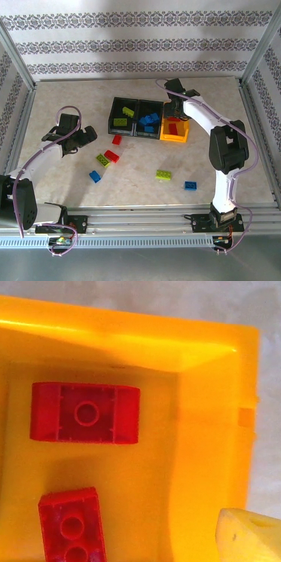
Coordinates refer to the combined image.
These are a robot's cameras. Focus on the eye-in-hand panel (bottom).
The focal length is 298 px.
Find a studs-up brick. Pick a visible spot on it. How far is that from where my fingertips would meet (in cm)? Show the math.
Where the fingertips would meet: pixel (106, 523), depth ≈ 9.3 cm
Studs-up brick: pixel (75, 540), depth ≈ 15.4 cm
Forward = object depth − fingertip depth = 15.4 − 9.3 = 6.1 cm
Right of the fingertips ≈ -1.6 cm
Down from the fingertips ≈ 3.2 cm
Total distance = √(forward² + right² + down²) = √(6.1² + (-1.6)² + 3.2²) = 7.1 cm
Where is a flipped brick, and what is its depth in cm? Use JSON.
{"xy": [84, 413], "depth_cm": 16.1}
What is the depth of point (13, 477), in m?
0.174
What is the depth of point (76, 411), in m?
0.158
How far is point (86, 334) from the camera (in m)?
0.109
